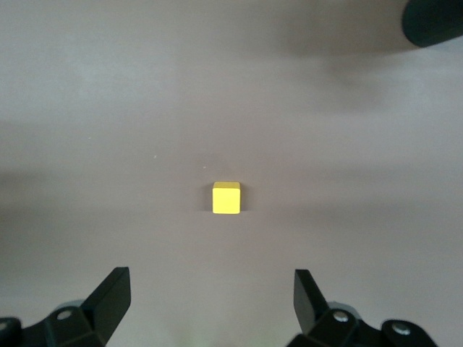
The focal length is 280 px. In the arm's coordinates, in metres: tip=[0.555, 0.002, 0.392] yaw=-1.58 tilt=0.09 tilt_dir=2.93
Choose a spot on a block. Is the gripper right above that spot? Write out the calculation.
Block: at (226, 197)
Going straight down, the gripper lands at: (229, 165)
Gap right in the picture ≈ -0.005 m
Gap up in the picture ≈ -0.051 m
Picture right, in the arm's axes = (cos(yaw), sin(yaw)) = (cos(-1.58), sin(-1.58)) = (-0.009, -1.000)
Picture up, in the arm's axes = (-sin(yaw), cos(yaw)) = (1.000, -0.009)
Move = gap right · picture right + gap up · picture up = -0.005 · (-0.009, -1.000) + (-0.051) · (1.000, -0.009) = (-0.051, 0.005) m
New position = tip + move = (0.555, 0.002) + (-0.051, 0.005) = (0.504, 0.007) m
Length of the move = √((-0.051)² + 0.005²) = 0.051 m
Lined up (within 0.02 m)? 0.051 ≥ 0.02, so no
